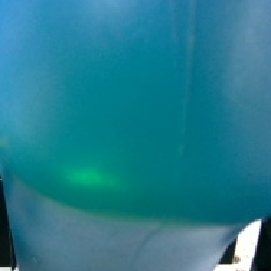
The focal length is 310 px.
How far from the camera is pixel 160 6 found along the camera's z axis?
42 mm

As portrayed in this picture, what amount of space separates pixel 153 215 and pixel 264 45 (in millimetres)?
29

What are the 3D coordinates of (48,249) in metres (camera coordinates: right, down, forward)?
(-0.017, 0.023, 0.060)

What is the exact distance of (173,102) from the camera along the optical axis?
45 mm

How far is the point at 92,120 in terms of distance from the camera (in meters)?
0.04

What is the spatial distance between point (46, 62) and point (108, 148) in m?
0.01

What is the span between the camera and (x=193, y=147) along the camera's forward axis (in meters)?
0.05

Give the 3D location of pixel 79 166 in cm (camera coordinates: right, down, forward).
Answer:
(-0.8, 0.4, 4.5)

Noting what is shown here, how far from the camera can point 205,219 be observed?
50 mm

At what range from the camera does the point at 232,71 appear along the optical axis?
4.7 centimetres

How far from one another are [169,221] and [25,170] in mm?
23

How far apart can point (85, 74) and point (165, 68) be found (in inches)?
0.42

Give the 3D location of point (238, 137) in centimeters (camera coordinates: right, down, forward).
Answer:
(1.4, 0.0, 4.8)

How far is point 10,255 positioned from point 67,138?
0.06 meters

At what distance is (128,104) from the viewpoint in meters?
0.04

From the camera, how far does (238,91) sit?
1.87 inches

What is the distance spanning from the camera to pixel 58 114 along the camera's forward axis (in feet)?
0.14
